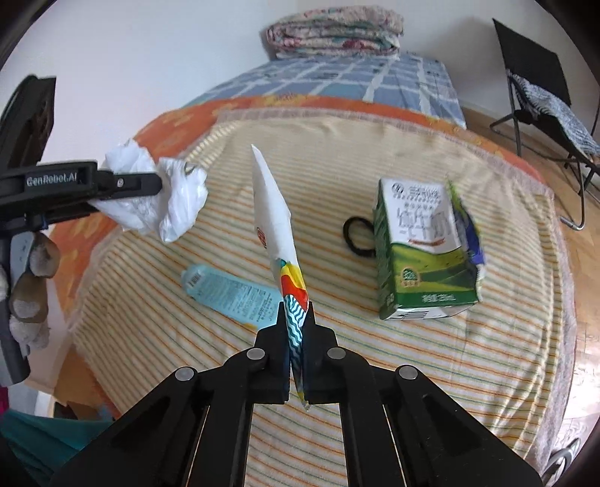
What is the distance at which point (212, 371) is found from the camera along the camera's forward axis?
0.070m

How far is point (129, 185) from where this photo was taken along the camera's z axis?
122mm

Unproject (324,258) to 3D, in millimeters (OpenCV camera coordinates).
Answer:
(25, 8, 194)

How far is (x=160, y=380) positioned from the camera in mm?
154

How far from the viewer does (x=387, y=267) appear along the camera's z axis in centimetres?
14.5

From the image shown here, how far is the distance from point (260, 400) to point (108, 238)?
34.5 centimetres

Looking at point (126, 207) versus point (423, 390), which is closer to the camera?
point (423, 390)

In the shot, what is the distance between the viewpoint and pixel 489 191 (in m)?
0.206

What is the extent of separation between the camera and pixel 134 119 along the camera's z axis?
1.946 ft

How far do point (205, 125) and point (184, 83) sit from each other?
0.553 meters

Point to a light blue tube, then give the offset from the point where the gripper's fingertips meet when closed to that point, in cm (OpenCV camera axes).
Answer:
(228, 292), offset (-5.6, 0.0, 5.2)

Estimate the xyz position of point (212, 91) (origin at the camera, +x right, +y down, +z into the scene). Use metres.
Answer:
(-0.356, -0.678, 0.776)

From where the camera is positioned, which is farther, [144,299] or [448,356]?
[144,299]

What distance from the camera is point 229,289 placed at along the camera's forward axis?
0.183 metres

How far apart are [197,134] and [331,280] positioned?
0.432 meters

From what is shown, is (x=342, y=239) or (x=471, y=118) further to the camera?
(x=471, y=118)

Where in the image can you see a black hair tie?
(356, 233)

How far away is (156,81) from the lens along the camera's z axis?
592mm

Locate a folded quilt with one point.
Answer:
[333, 33]

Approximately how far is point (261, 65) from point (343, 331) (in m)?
1.379
